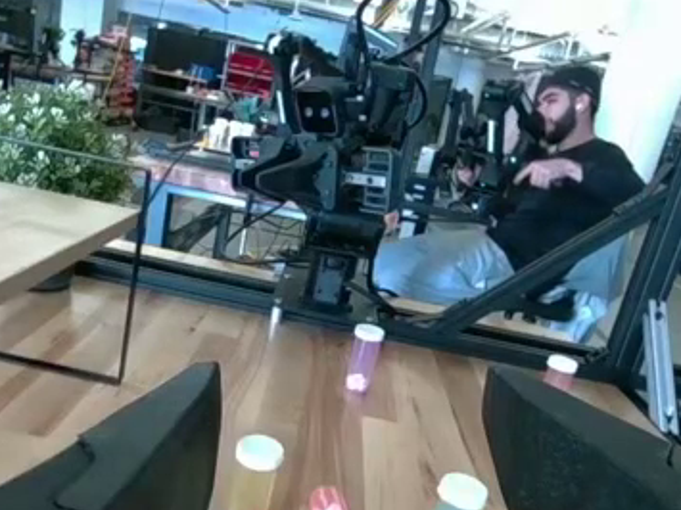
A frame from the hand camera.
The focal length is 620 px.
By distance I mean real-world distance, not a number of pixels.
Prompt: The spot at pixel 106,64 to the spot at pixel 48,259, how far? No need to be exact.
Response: It's about 470 centimetres.

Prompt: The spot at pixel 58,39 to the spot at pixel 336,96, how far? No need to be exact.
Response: It's about 460 centimetres.

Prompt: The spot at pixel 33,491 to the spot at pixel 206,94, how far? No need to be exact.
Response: It's about 477 centimetres.

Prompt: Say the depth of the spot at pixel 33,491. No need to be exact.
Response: The camera is 6 centimetres from the spot at pixel 33,491.

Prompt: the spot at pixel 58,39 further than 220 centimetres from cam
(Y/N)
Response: Y

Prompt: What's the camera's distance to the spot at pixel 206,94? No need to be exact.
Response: I'd estimate 457 centimetres.

